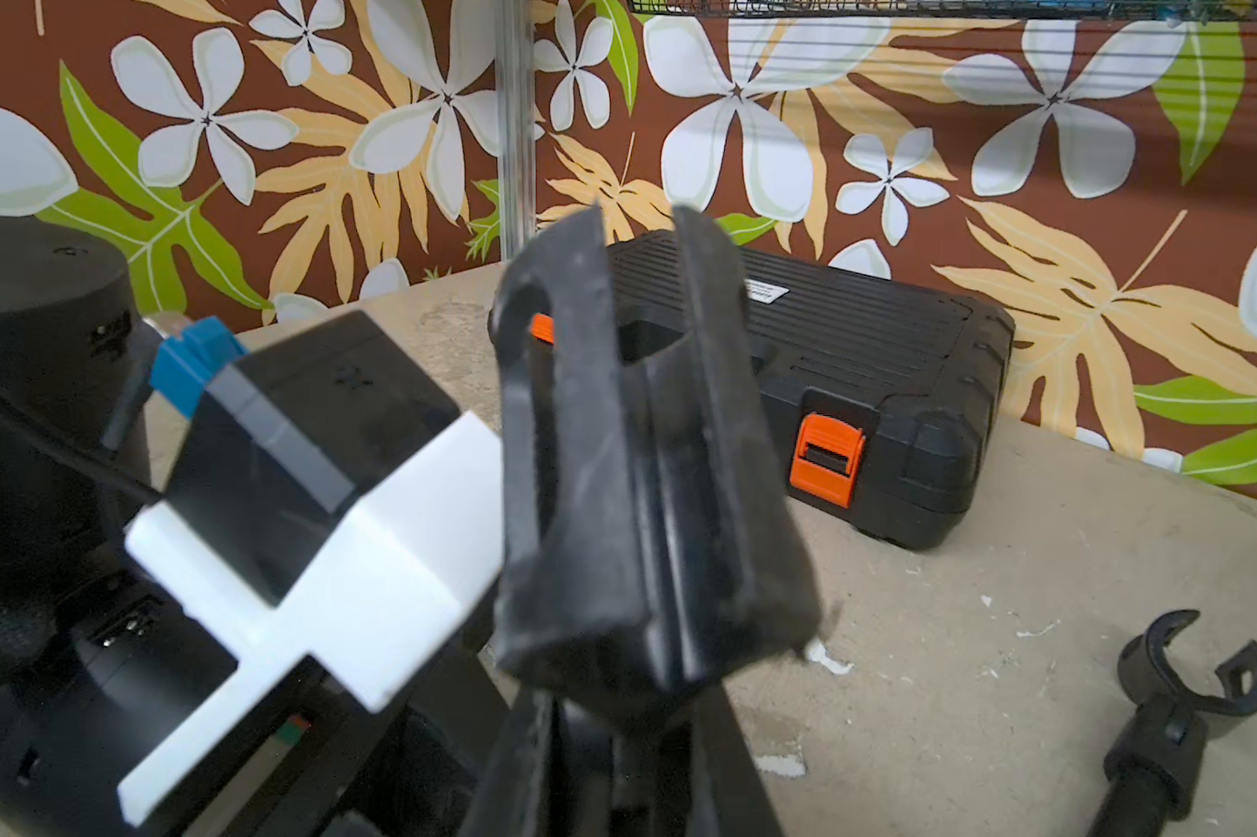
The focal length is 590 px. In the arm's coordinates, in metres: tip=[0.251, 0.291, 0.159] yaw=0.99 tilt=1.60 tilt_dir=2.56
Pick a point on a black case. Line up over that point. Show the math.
Black case: at (879, 354)
Where the gripper would land: (609, 704)
Offset right in the picture ≈ 0.185 m
Offset up in the picture ≈ 0.299 m
Picture right, in the arm's axes = (cos(yaw), sin(yaw)) = (cos(0.99), sin(0.99)) = (0.549, 0.836)
Picture up, in the arm's axes = (-sin(yaw), cos(yaw)) = (-0.836, 0.549)
Move = offset right * picture right + offset up * picture up = 0.185 * (0.549, 0.836) + 0.299 * (-0.836, 0.549) = (-0.148, 0.319) m
Target = tip + move = (0.251, 0.291) + (-0.148, 0.319) = (0.103, 0.610) m
Length of the move = sqrt((-0.148)^2 + 0.319^2) = 0.352 m
Lined up before moving (within 0.02 m)? 0.352 >= 0.02, so no
